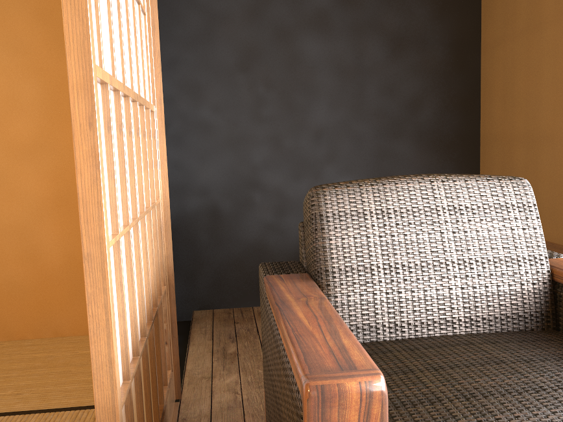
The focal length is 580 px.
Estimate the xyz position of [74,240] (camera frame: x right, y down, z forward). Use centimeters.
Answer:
(-97, 14, 269)

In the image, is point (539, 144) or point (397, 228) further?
point (539, 144)

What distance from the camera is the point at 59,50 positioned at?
2602mm

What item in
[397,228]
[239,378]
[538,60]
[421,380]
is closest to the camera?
[421,380]

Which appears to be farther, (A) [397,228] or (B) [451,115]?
(B) [451,115]

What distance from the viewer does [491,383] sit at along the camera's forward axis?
1.06 m

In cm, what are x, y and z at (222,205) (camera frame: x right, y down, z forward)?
(-31, -3, 306)

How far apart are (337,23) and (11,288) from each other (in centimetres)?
208

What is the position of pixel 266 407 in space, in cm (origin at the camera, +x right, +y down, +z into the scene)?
(-4, 57, 167)

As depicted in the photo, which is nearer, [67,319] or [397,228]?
[397,228]

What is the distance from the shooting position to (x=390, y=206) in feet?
4.88

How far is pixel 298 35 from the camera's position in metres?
3.01

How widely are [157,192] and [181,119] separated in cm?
119

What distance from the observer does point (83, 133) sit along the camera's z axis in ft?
3.01

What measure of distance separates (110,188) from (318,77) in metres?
2.13

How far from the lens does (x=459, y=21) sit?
310 centimetres

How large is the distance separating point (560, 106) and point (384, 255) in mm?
1458

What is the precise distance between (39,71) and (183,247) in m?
1.10

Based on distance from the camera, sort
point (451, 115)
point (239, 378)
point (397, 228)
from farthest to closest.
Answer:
point (451, 115)
point (239, 378)
point (397, 228)

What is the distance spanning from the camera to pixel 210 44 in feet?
9.73

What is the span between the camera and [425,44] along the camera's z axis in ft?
10.1

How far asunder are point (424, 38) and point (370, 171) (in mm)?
759

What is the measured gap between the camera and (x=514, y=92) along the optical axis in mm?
2803
